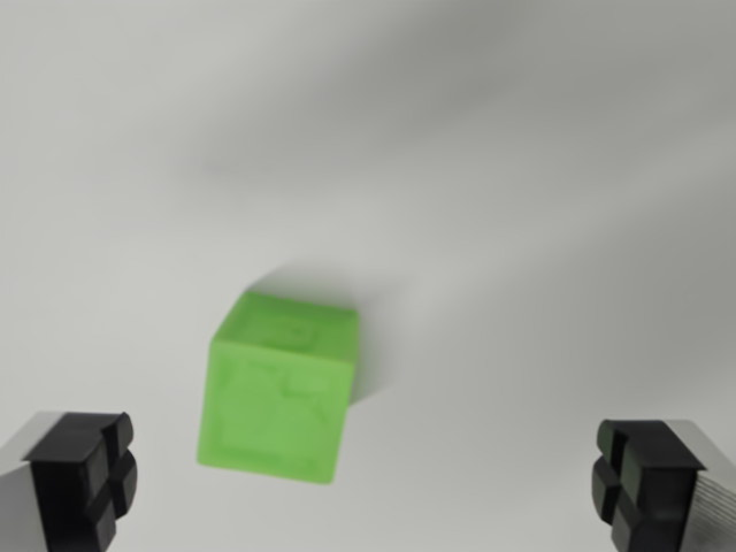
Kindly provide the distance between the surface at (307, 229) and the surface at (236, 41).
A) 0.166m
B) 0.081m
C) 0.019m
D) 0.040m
B)
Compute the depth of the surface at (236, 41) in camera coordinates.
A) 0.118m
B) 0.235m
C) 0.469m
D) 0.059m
B)
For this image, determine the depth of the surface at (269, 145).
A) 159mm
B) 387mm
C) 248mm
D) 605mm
C)
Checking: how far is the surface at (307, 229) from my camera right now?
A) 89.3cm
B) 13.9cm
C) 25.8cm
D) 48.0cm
C)
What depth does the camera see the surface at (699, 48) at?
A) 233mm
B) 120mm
A)
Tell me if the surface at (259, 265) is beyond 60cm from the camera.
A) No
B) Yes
A)
